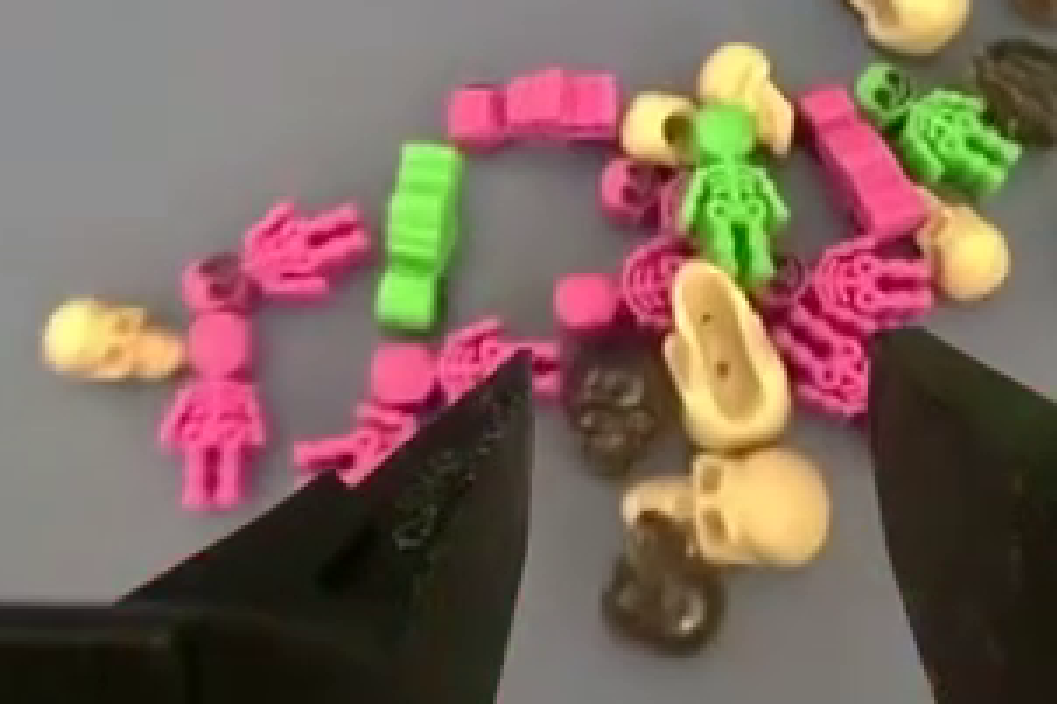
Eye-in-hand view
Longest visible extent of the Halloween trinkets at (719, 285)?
~3.3 cm

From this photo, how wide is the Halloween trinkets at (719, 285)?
~1.8 cm

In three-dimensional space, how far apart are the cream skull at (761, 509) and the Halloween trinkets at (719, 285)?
~3.8 cm

